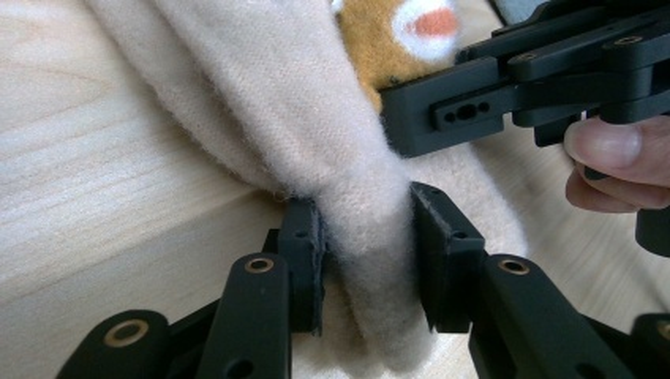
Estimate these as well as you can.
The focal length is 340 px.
What depth would a depth sensor at the camera report for the point at (370, 116) in m?
The camera sees the point at (370, 116) at a depth of 0.092 m.

What's the depth to the point at (179, 299) in m?
The photo places the point at (179, 299) at a depth of 0.093 m.

For the log: distance between the point at (147, 54) and the point at (452, 232) in m?
The real-world distance between the point at (147, 54) and the point at (452, 232) is approximately 0.095 m.

Is the distance from the camera to the point at (206, 59) greater than the distance to the point at (639, 128)?
No.

What's the spatial distance between the point at (427, 324) and the point at (179, 299) in m?
The distance separating the point at (427, 324) and the point at (179, 299) is roughly 0.066 m.

